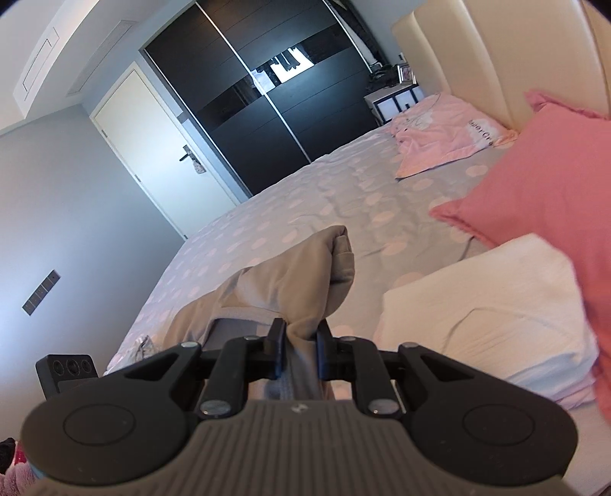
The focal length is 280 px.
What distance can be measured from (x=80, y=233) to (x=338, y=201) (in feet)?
7.04

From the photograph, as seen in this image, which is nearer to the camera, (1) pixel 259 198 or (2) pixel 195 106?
(1) pixel 259 198

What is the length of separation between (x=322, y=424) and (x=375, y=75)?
230.7 centimetres

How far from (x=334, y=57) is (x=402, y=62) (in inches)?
24.35

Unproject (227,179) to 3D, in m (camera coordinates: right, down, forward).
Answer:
(-0.725, -0.749, 2.632)

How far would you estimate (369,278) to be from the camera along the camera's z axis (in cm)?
63.0

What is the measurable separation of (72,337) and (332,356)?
7.361ft

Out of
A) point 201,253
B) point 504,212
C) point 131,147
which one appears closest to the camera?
point 504,212

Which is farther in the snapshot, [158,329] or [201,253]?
[201,253]

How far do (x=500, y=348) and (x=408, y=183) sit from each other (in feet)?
2.34

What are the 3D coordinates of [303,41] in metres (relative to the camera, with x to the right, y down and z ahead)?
(0.012, -1.785, 1.881)

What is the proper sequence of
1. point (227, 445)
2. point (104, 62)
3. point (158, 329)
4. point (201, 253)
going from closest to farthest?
point (227, 445) < point (158, 329) < point (201, 253) < point (104, 62)

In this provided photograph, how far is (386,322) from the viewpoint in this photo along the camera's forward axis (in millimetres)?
368

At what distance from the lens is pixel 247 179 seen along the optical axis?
2660mm

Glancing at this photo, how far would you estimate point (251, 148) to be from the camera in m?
2.48

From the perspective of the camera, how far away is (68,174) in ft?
6.06

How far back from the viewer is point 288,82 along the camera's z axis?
2.10m

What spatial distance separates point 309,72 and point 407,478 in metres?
2.55

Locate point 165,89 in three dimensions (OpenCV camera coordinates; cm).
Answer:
(-126.4, -155.8, 209.7)

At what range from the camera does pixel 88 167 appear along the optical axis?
2.09 metres

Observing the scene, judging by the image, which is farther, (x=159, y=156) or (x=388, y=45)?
(x=159, y=156)

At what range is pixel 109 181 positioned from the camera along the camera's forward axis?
2.30 m

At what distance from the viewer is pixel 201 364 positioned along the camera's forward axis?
8.0cm
